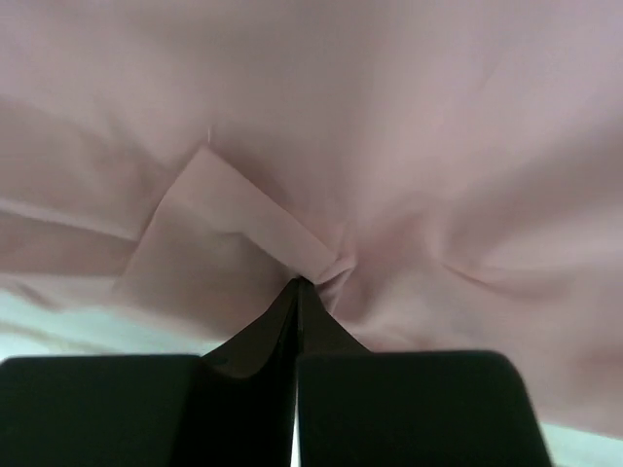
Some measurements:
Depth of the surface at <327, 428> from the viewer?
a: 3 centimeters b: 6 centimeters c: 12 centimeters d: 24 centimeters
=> a: 3 centimeters
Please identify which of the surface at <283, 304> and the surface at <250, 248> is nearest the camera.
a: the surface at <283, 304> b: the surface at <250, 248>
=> a: the surface at <283, 304>
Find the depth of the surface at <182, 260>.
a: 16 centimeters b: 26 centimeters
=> a: 16 centimeters
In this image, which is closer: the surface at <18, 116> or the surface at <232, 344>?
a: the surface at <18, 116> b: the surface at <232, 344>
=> b: the surface at <232, 344>
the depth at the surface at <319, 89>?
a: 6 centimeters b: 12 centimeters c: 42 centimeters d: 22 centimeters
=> b: 12 centimeters
